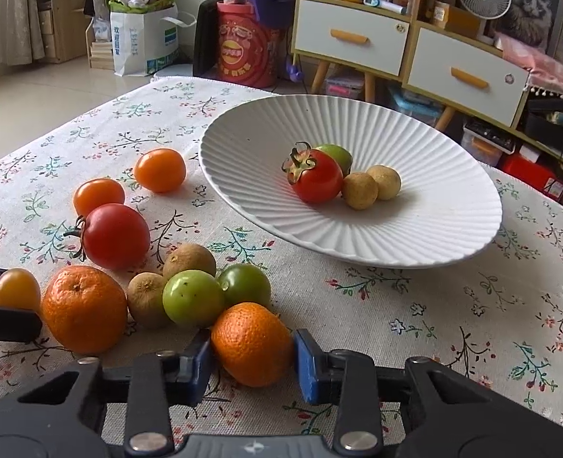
Query: Is the spot at pixel column 163, row 44 more than 3 m from where the picture was taken?
Result: No.
Query: What's the depth of the spot at pixel column 298, row 293 in this frame?
Result: 0.195 m.
Query: What's the as-the-crow-flies distance from the mandarin seen at column 252, row 344 to the spot at pixel column 163, row 44?
Result: 1.610 m.
Query: Please tell me the depth of the mandarin seen at column 252, row 344 as seen from the camera.
Result: 0.124 m.
Query: Any idea how far the spot at pixel column 298, row 293 is from the spot at pixel column 221, row 448?
Result: 0.145 m.
